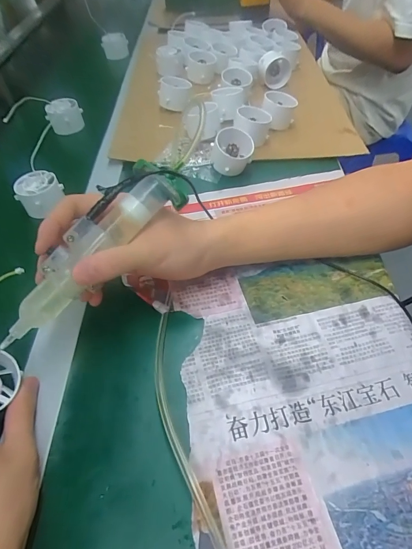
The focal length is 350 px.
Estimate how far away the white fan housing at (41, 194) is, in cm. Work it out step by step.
Edge pixels: (21, 176), (50, 211)
Real span: about 5.8 cm
Apparent span = sqrt((50 - 21)^2 + (211 - 176)^2) = 45 px
Distance = focal length * real span / apparent span = 350 * 5.8 / 45 = 45.1 cm
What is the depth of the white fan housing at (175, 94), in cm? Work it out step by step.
Edge pixels: (175, 76), (175, 112)
Real span: about 5.8 cm
Apparent span = 112 - 76 = 36 px
Distance = focal length * real span / apparent span = 350 * 5.8 / 36 = 56.4 cm
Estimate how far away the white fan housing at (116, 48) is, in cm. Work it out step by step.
Edge pixels: (115, 32), (115, 60)
Real span: about 6.4 cm
Apparent span = 60 - 32 = 28 px
Distance = focal length * real span / apparent span = 350 * 6.4 / 28 = 80.0 cm
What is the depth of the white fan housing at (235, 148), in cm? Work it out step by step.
Edge pixels: (232, 126), (232, 176)
Real span: about 6.6 cm
Apparent span = 176 - 126 = 50 px
Distance = focal length * real span / apparent span = 350 * 6.6 / 50 = 46.2 cm
